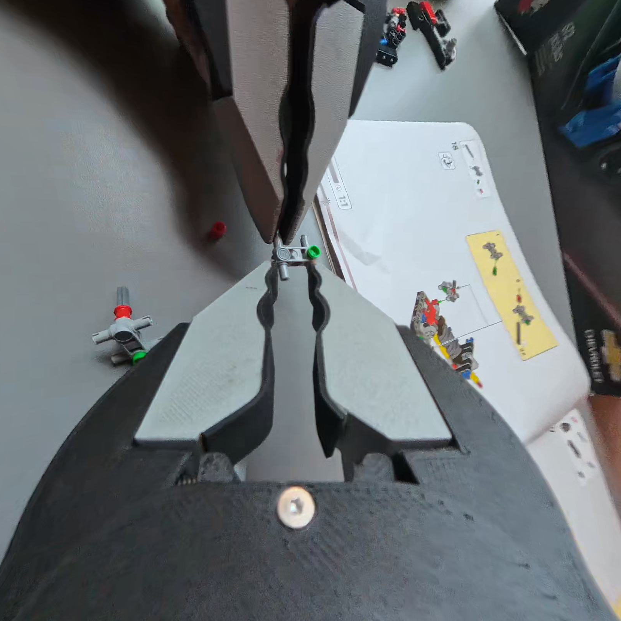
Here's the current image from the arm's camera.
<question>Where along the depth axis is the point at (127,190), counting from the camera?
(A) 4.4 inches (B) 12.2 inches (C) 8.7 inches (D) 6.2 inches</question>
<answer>D</answer>
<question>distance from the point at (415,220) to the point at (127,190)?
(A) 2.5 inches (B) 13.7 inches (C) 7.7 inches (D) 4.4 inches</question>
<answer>C</answer>
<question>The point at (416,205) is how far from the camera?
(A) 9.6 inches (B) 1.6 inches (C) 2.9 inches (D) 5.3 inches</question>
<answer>A</answer>
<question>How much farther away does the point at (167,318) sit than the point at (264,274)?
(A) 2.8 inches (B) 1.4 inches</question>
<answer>B</answer>
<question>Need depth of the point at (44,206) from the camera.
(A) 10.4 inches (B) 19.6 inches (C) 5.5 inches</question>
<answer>C</answer>
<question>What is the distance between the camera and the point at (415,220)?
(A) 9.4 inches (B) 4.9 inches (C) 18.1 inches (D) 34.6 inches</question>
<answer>A</answer>
